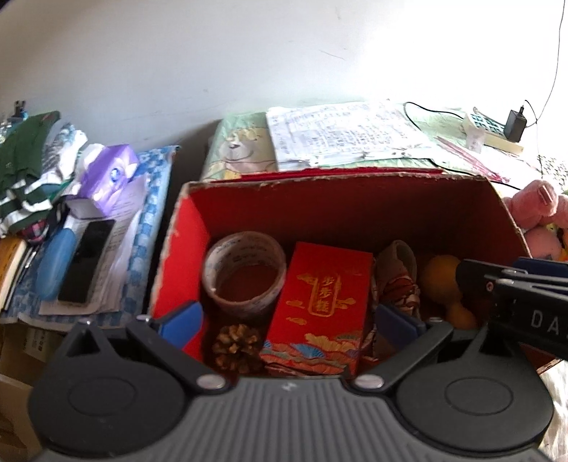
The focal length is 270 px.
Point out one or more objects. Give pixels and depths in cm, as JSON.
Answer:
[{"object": "open red cardboard box", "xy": [355, 200], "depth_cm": 23.4}, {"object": "red packet", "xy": [321, 305], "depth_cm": 23.1}, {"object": "yellow gourd", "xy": [440, 277], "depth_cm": 23.2}, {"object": "shoe", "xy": [397, 277], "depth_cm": 24.6}, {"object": "phone", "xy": [86, 261], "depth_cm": 34.7}, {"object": "pine cone", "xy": [238, 348], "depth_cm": 21.4}]

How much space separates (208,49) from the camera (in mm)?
445

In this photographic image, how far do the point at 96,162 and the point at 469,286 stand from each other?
573 mm

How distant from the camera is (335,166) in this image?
41.8cm

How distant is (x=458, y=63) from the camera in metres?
0.454

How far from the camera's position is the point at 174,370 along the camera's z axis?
2.42 inches

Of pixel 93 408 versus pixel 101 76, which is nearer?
pixel 93 408

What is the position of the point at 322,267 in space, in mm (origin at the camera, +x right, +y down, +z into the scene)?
(37, 35, 255)

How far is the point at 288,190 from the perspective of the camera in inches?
8.89

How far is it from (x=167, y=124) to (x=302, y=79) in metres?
0.330

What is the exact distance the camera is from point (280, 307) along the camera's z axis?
23.1 cm

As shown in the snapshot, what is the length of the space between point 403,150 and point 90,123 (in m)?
0.723

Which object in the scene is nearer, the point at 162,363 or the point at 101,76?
the point at 162,363

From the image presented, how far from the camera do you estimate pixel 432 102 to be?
548 millimetres

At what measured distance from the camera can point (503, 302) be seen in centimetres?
7.5

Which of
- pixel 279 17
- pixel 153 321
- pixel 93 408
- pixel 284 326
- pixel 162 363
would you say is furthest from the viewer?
pixel 279 17

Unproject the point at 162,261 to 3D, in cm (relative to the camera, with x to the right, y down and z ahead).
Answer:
(-8.4, 2.0, 17.2)

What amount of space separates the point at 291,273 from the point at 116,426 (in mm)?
220
